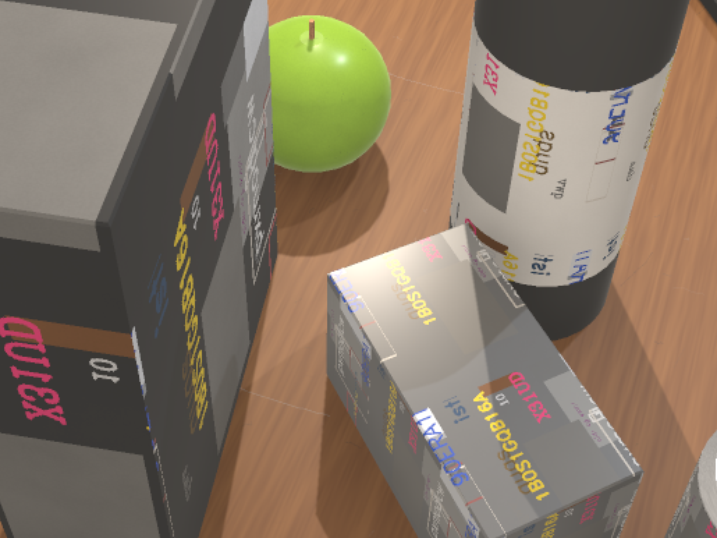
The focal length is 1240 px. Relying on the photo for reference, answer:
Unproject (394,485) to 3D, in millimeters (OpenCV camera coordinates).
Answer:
(14, 85, 494)

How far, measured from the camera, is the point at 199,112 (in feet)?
1.25

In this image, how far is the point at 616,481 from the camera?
42.6 centimetres

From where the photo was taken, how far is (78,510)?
430 millimetres

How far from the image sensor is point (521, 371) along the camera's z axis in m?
0.45

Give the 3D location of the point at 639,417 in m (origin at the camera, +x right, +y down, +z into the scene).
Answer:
(0.119, 0.063, 0.524)

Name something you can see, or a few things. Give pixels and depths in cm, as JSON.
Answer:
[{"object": "box", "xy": [100, 206], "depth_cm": 31.1}]

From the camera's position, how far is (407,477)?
0.47 metres

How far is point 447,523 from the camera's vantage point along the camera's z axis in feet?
1.46

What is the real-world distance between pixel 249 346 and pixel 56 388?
17.2cm

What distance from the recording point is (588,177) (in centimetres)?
46.6

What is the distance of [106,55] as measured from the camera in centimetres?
34.6
